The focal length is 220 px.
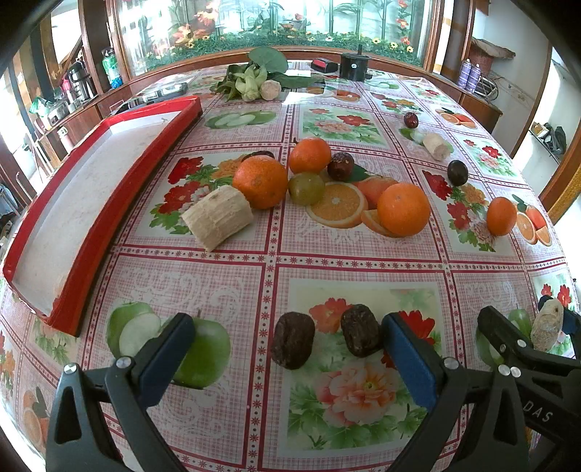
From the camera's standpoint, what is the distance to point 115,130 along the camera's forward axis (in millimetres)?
250

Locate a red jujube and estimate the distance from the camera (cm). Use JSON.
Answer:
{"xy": [341, 166], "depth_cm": 15.8}

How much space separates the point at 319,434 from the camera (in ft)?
0.261

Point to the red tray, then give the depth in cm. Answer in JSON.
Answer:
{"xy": [119, 215], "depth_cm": 13.8}

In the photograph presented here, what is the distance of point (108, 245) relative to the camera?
0.453 feet

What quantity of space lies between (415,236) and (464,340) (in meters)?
0.082

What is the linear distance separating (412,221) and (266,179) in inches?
3.65

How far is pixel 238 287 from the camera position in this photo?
0.403 ft

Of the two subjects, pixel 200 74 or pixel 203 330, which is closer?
pixel 203 330

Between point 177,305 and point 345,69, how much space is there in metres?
0.499

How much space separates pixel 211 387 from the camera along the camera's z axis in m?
0.093

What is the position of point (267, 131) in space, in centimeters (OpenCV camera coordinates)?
(-2.1, -12.5, 21.1)

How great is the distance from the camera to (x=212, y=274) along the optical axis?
12.7cm

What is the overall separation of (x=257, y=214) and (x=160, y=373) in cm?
11.5

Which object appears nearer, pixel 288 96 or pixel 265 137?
pixel 265 137

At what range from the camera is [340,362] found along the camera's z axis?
0.329ft

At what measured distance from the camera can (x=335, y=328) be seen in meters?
0.110

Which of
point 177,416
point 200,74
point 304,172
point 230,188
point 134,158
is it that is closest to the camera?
point 177,416

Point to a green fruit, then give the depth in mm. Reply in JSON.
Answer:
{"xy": [307, 187], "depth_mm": 143}

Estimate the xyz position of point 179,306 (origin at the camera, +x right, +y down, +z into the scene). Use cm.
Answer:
(-6.3, 3.3, 11.6)
